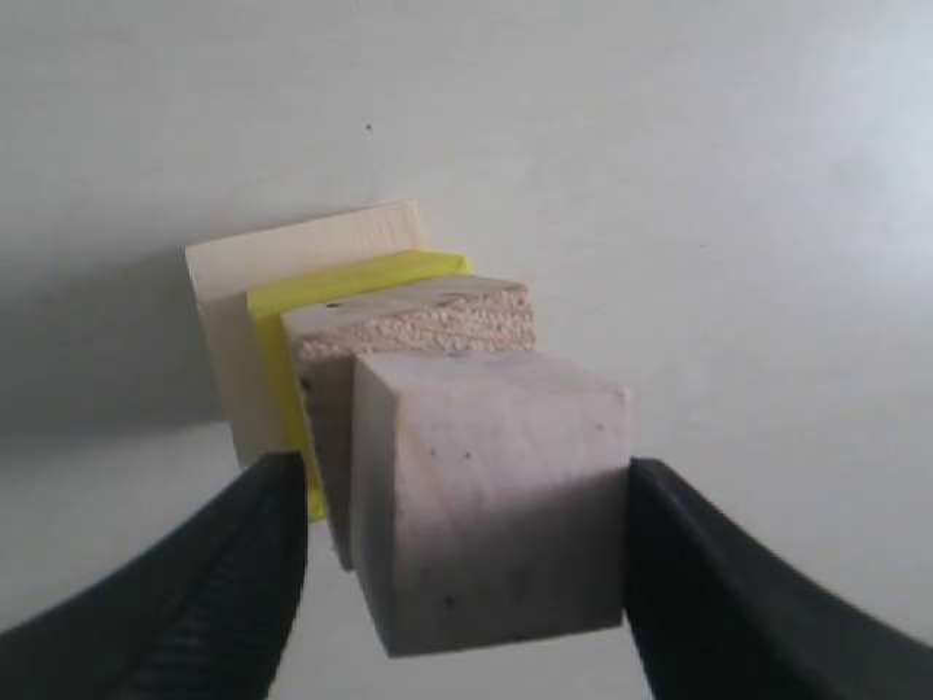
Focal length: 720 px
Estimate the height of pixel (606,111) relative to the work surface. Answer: 0.0 cm
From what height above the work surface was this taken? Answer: 32.6 cm
